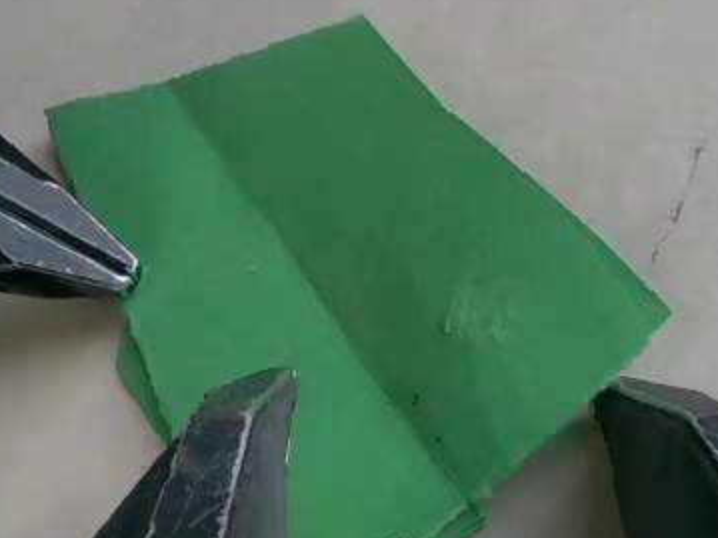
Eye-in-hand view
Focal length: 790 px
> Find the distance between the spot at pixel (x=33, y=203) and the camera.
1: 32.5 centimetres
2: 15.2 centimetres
2: 15.2 centimetres
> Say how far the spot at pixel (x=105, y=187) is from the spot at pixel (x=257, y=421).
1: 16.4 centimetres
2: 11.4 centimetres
2: 11.4 centimetres
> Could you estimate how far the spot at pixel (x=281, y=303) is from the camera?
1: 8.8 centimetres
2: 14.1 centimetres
2: 14.1 centimetres
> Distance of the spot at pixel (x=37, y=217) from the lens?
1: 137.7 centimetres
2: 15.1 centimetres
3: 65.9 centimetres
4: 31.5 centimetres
2: 15.1 centimetres
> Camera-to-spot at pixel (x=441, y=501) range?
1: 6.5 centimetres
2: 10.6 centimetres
2: 10.6 centimetres
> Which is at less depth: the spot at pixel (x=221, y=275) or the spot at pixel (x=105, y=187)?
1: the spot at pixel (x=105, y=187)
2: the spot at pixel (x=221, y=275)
2: the spot at pixel (x=221, y=275)
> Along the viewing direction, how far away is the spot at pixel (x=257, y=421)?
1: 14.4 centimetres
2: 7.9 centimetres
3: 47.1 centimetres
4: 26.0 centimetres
2: 7.9 centimetres
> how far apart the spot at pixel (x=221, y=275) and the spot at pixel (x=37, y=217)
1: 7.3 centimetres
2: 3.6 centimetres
2: 3.6 centimetres
